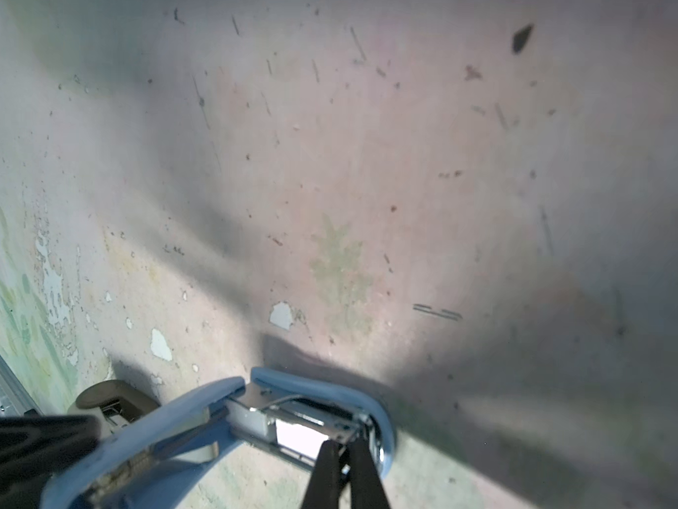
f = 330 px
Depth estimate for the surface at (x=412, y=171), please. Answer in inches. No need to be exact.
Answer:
3 inches
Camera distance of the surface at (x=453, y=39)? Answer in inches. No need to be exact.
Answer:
3 inches
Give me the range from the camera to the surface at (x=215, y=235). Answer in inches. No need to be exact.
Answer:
5 inches
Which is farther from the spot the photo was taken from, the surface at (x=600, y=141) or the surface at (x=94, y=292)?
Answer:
the surface at (x=94, y=292)
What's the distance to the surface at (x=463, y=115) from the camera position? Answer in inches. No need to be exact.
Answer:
3 inches
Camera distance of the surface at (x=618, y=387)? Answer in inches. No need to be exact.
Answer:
3 inches
